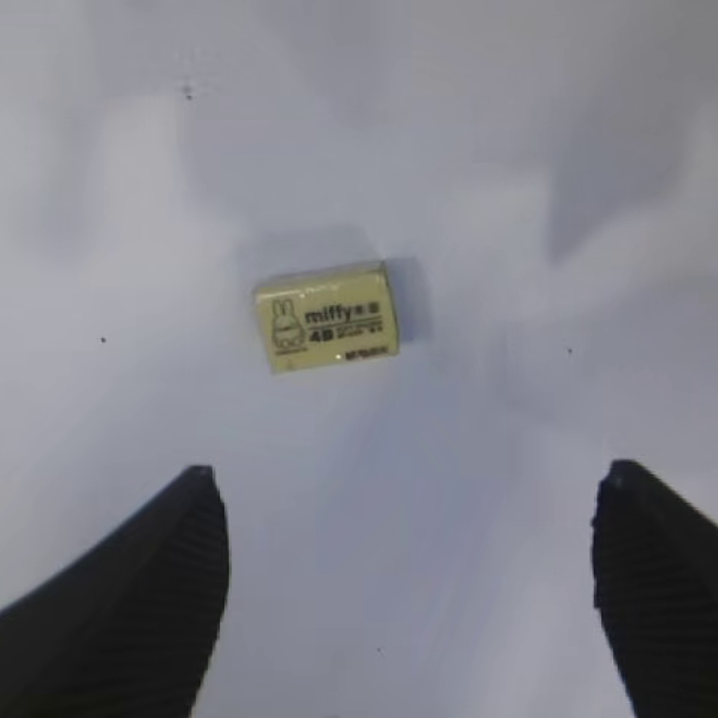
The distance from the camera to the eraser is 0.176 m.
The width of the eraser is 0.023 m.
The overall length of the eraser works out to 0.033 m.
